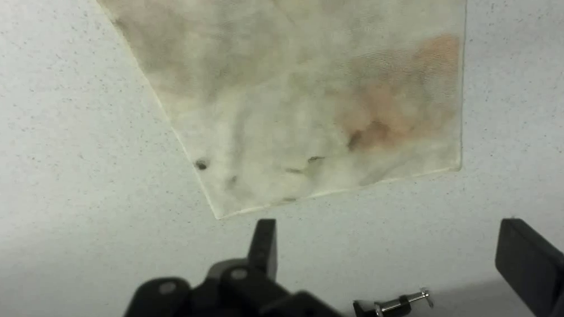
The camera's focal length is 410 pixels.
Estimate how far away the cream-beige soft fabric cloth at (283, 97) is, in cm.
40.0
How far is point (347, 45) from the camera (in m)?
0.367
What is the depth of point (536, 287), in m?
0.132
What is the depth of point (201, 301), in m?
0.112
